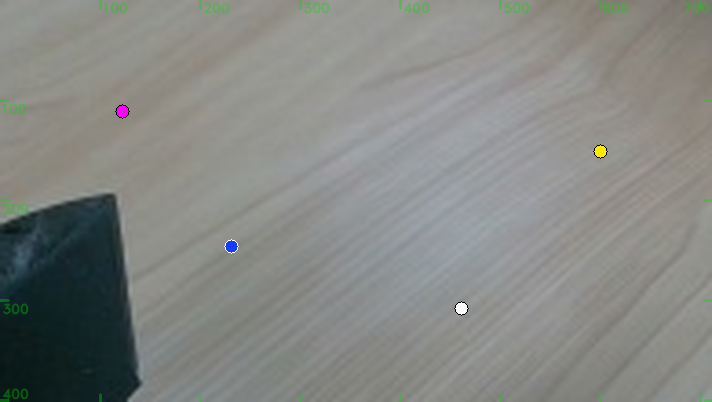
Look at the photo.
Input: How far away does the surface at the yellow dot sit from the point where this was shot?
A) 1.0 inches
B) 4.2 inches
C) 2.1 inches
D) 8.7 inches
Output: D
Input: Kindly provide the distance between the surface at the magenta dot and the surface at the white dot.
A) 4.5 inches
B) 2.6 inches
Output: A
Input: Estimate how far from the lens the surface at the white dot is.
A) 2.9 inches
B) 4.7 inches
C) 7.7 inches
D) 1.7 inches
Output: C
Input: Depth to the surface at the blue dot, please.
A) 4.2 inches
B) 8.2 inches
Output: B
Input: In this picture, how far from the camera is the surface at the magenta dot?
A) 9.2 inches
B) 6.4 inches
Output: A
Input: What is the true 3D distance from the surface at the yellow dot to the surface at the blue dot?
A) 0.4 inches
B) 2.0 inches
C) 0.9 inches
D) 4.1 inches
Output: D
